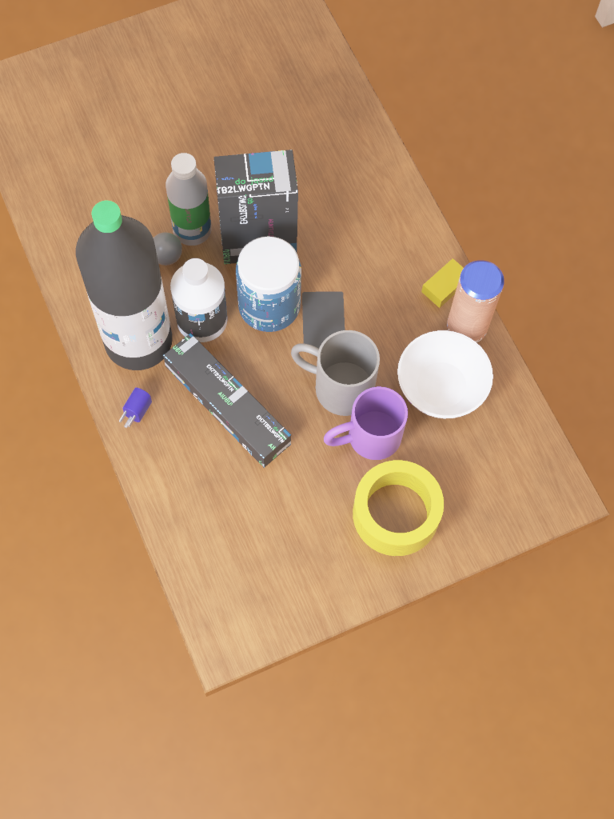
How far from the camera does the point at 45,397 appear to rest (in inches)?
89.61

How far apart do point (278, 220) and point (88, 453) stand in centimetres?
85.5

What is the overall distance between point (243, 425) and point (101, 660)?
0.778 m

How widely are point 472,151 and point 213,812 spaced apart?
1369 millimetres

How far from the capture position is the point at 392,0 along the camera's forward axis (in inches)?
103.70

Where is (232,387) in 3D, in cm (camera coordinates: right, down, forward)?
(-9.2, -2.7, 151.5)

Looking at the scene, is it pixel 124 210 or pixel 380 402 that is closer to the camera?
pixel 380 402

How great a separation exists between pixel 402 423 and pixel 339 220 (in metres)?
0.319

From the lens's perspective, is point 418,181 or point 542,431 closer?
point 542,431

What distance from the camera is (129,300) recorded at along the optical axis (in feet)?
4.538

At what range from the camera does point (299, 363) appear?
1.532 m

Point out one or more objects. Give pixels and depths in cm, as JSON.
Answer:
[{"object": "box", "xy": [256, 199], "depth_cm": 148.0}, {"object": "bottle", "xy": [188, 201], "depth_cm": 152.7}]

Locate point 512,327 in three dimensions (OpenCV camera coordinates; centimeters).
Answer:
(39.4, -15.7, 234.8)

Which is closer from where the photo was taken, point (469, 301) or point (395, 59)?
point (469, 301)

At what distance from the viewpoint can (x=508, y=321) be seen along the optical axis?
235.3 centimetres

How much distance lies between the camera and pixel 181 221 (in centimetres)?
157.4

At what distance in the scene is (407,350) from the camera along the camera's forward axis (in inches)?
60.44

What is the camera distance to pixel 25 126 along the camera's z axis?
1694 millimetres
